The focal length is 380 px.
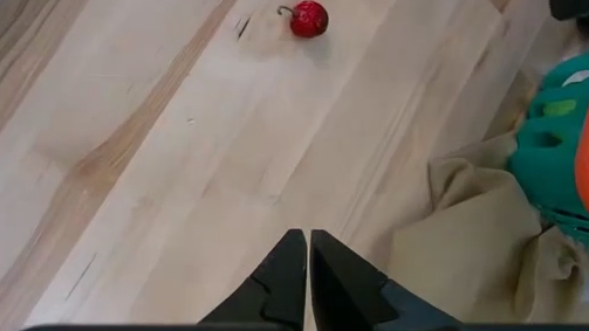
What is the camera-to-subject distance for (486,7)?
315 millimetres

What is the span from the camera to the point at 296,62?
244 mm

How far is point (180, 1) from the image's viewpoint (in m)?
0.210

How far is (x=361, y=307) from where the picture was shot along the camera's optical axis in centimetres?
6.3

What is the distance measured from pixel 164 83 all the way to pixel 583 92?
299 millimetres

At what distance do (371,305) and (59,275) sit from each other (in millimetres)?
189

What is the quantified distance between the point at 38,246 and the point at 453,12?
32.0 cm

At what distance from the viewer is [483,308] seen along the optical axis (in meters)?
0.276

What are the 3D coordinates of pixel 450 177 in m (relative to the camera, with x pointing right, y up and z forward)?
(0.122, -0.010, 0.302)

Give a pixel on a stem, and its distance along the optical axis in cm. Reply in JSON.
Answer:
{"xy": [281, 8], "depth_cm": 23.6}

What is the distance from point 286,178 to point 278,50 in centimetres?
8.0

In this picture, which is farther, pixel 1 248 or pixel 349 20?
pixel 349 20

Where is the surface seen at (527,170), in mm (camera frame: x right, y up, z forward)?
(188, -4, 313)

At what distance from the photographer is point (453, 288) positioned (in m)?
0.262

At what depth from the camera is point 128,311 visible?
0.206 m

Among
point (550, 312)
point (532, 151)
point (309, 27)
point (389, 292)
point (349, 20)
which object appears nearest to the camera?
point (389, 292)

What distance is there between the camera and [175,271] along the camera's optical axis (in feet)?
0.711
